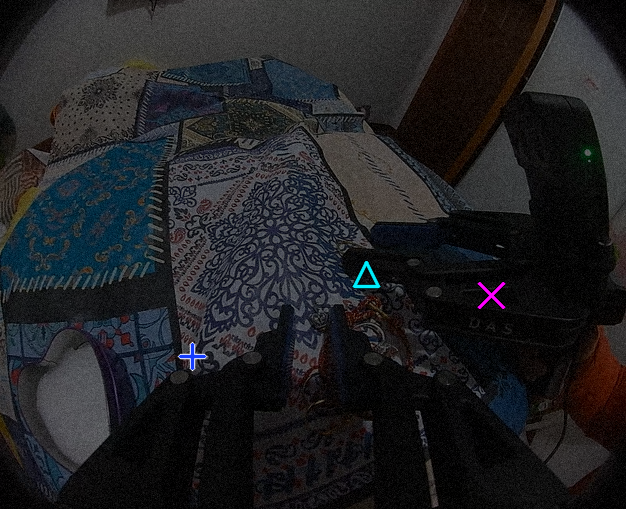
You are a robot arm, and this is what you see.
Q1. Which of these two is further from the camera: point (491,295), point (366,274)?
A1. point (366,274)

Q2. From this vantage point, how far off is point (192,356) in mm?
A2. 106 millimeters

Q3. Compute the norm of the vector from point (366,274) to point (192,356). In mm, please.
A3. 109 millimeters

